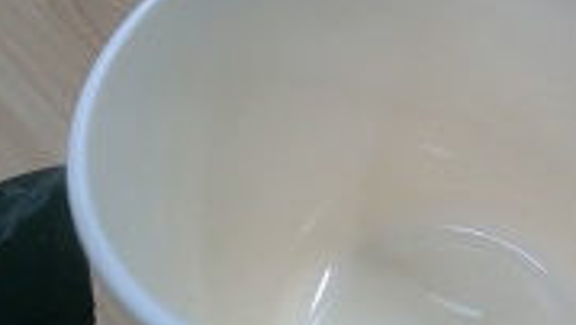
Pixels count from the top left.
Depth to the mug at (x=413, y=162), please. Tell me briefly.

The camera sees the mug at (x=413, y=162) at a depth of 14.5 centimeters.

